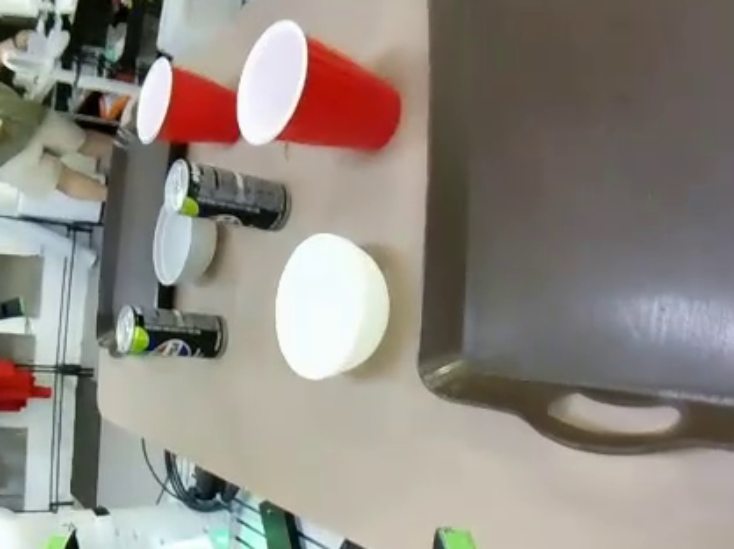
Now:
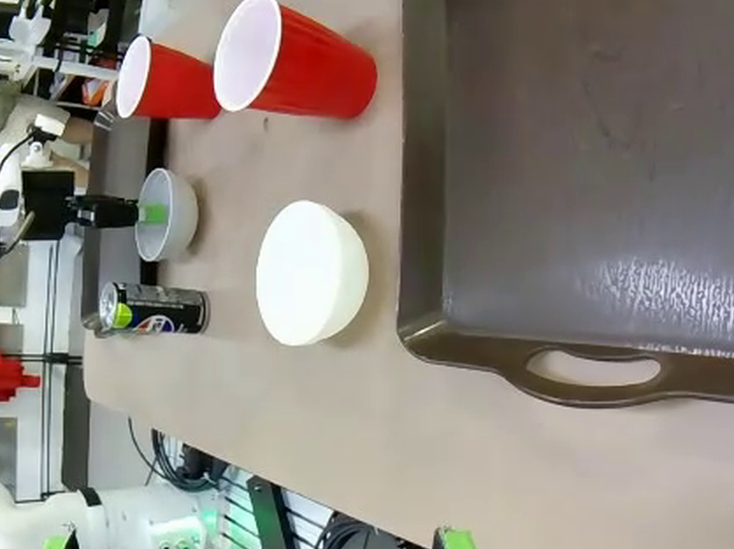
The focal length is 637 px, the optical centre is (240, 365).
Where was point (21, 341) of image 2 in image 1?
[34, 351]
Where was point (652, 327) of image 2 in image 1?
[672, 373]
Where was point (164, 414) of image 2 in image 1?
[178, 438]
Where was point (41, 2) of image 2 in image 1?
[60, 16]
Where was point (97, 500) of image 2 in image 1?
[105, 512]
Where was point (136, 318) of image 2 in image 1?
[153, 342]
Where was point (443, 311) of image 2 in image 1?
[464, 350]
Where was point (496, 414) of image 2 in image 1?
[513, 454]
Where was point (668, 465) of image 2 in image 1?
[682, 511]
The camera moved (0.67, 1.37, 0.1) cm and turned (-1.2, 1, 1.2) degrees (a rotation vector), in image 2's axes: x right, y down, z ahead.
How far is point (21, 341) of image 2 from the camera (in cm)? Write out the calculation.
Match in image 1: (34, 351)
Lens distortion: too large to triangulate
Depth ~ 375.2 cm
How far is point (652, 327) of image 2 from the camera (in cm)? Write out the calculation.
Match in image 1: (672, 373)
Lens distortion: too large to triangulate
Depth ~ 28.4 cm
